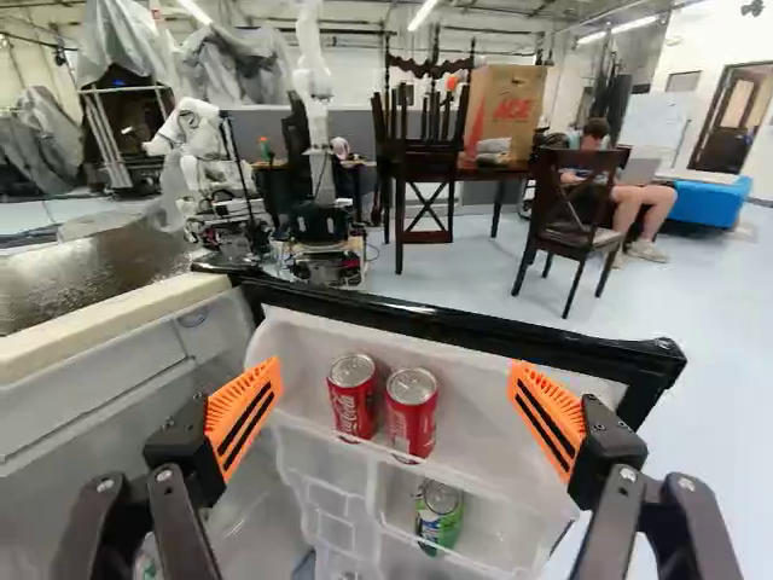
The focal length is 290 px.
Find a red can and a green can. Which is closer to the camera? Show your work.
Red can: at (412, 387), depth: about 30.5 cm
Green can: at (439, 502), depth: about 37.4 cm
Depths: 30.5 < 37.4
Closer to the camera: red can
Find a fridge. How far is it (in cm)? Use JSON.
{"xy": [318, 506], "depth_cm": 46.9}
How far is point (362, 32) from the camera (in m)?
6.14
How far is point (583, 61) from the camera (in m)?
6.69
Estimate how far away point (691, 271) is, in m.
2.30
